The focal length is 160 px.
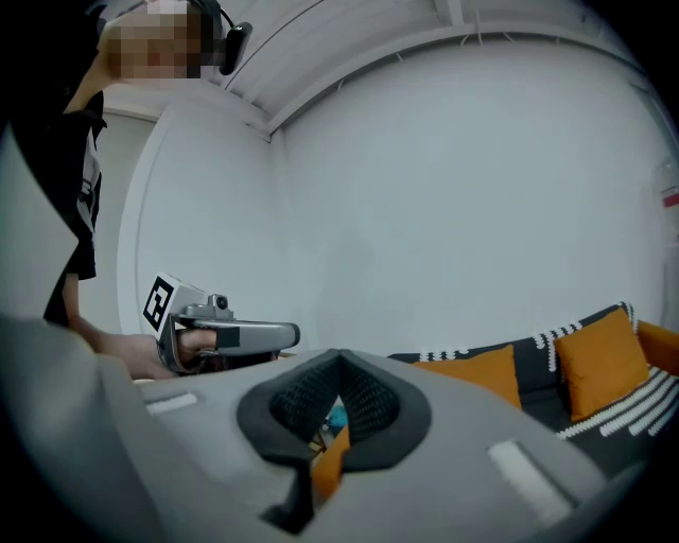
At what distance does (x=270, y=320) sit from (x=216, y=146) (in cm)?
151.1

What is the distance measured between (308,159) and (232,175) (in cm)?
65.6

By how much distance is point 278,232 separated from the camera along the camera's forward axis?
4.346 feet

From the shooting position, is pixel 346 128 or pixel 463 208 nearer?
pixel 463 208

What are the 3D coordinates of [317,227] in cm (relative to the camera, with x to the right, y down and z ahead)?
(-17.0, -31.0, 113.8)

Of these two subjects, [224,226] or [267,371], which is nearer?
[267,371]

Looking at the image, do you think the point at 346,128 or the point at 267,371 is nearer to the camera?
the point at 267,371

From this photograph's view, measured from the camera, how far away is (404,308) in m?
0.820

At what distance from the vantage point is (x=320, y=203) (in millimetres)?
1136

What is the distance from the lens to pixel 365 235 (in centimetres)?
95.1

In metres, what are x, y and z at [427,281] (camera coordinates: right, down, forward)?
(0.442, 0.059, 0.767)

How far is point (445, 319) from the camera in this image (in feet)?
2.330

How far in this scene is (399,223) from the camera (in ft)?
2.784

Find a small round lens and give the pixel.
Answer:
[218,304]

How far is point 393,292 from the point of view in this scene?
2.810ft

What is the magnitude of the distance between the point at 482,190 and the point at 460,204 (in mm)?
144

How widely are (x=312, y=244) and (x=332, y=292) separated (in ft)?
1.250

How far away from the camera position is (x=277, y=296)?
3.720 feet
